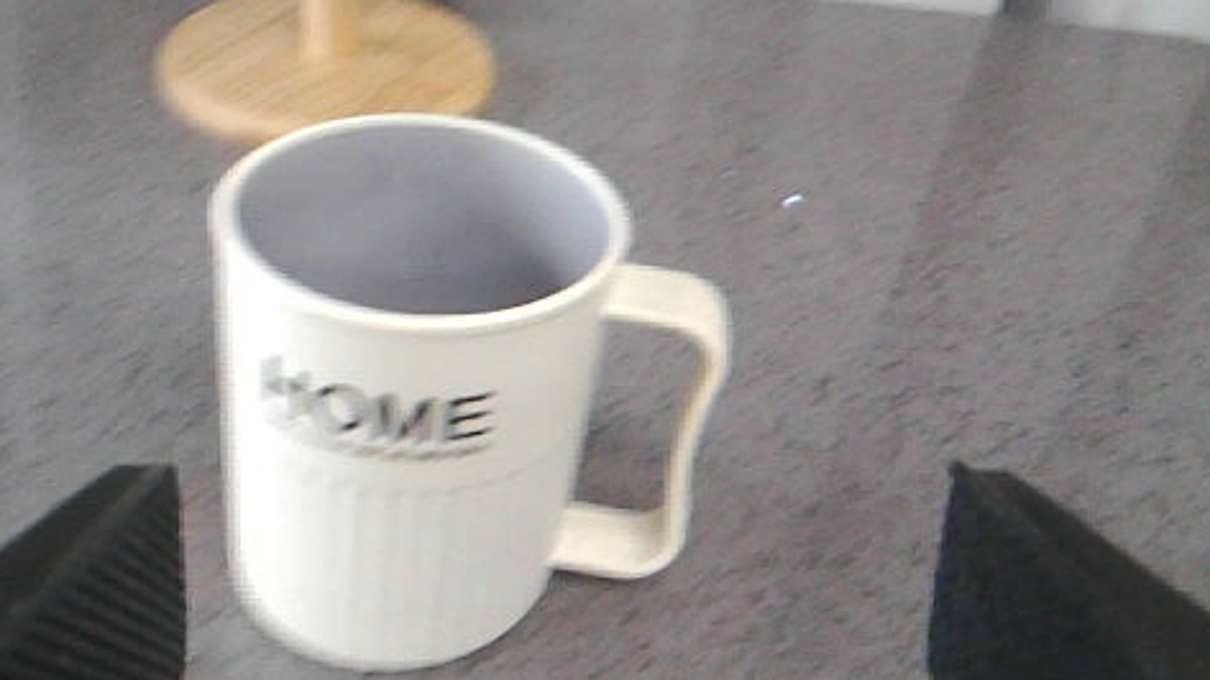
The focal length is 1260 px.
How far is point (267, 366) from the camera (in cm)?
24.0
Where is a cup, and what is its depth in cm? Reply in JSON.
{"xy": [423, 272], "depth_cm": 31.0}
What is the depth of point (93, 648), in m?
0.094
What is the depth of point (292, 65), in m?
0.497
